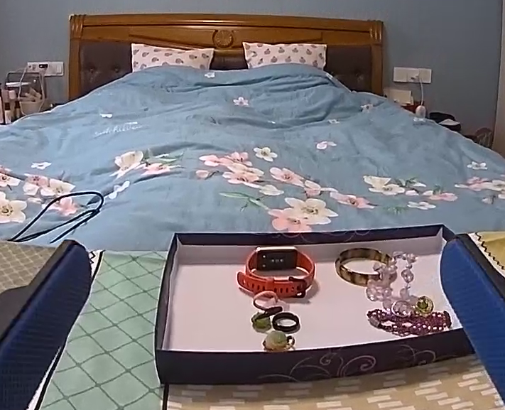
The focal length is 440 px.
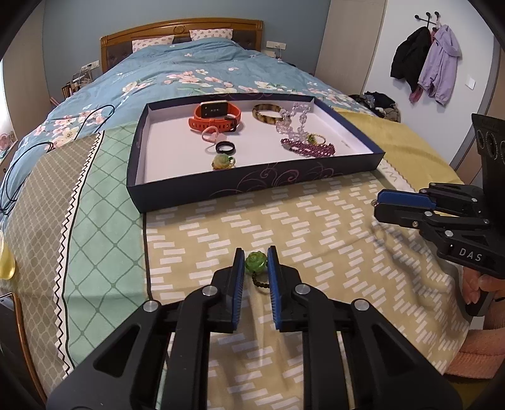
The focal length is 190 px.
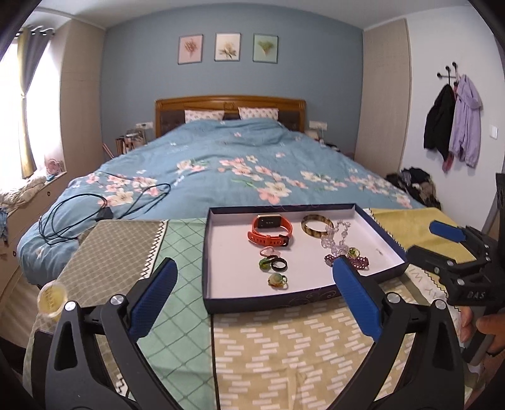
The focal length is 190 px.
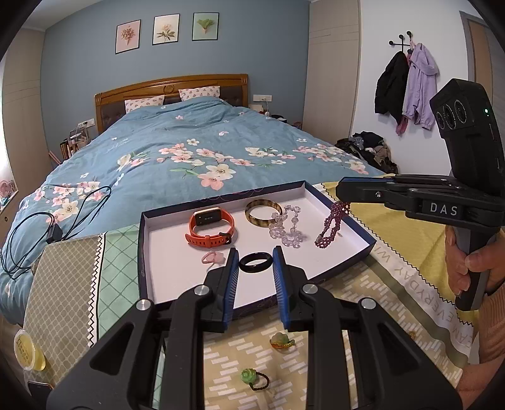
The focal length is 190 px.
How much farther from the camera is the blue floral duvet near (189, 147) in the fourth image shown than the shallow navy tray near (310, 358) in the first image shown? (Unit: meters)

0.48 meters

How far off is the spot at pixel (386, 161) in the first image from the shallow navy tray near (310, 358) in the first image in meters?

0.99 meters

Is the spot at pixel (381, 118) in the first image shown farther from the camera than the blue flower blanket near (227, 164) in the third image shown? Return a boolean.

True

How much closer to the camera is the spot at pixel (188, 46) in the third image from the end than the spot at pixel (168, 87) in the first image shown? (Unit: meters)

0.70 meters

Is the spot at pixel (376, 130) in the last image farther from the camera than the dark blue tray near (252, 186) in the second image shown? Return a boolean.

True

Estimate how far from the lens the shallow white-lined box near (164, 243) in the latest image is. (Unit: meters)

0.26 meters

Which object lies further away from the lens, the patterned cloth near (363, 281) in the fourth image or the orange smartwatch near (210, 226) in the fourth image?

The orange smartwatch

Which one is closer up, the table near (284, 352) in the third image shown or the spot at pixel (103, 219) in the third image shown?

The table near (284, 352) in the third image shown

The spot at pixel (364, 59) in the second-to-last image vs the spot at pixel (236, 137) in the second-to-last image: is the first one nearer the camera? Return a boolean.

False

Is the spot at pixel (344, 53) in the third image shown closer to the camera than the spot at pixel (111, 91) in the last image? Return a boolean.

False

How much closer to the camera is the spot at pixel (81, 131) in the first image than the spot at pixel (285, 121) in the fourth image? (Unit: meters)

1.01 meters

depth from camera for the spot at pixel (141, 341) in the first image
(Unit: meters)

0.33 meters

